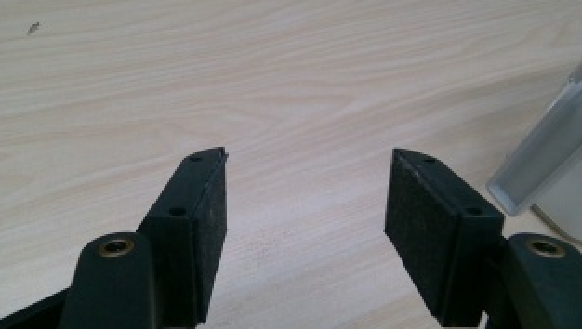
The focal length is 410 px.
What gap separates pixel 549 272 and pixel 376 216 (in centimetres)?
15.3

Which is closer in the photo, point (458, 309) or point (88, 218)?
point (458, 309)

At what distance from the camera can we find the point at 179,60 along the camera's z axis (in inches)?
11.32

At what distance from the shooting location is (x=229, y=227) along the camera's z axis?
0.206m

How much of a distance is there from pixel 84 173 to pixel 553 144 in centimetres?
23.0

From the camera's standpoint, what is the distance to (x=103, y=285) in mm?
63

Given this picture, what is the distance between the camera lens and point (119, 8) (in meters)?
0.322

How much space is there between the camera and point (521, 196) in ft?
0.634

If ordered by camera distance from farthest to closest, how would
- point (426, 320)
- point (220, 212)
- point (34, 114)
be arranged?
point (34, 114), point (426, 320), point (220, 212)

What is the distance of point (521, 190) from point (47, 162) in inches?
9.69

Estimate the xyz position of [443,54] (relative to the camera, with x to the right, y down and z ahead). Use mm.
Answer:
(121, -87, 327)

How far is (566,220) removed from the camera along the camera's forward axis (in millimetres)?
215

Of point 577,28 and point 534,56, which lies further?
point 577,28

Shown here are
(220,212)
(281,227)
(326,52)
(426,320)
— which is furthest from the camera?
(326,52)

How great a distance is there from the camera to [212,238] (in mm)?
94

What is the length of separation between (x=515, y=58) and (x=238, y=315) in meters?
0.302

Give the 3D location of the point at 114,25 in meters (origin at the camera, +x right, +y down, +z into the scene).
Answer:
(-0.134, -0.106, 0.308)

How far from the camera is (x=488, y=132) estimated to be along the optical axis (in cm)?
27.3

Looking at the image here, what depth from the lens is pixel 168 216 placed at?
0.078 metres

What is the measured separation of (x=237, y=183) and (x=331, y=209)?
5.4 centimetres

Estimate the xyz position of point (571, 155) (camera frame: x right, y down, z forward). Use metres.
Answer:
(0.118, -0.004, 0.171)

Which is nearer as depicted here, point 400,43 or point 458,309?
point 458,309

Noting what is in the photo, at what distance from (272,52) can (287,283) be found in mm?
181
